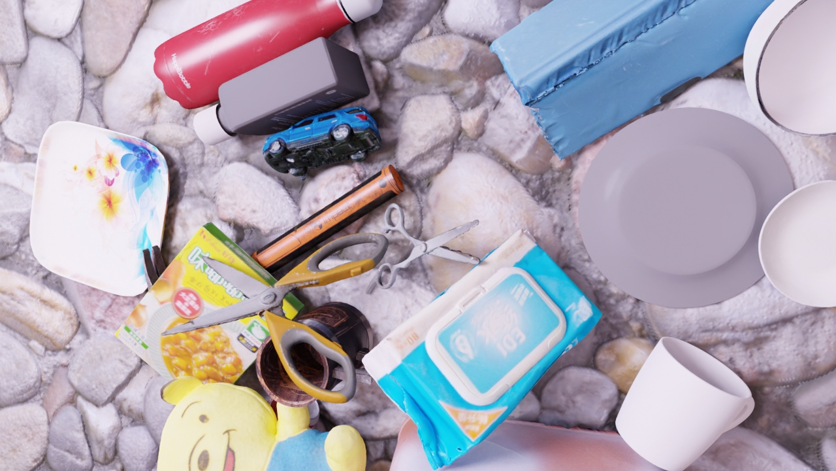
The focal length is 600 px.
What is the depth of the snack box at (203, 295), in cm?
63.2
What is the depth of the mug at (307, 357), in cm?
59.2
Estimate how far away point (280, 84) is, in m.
0.573
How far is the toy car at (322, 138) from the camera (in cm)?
60.3
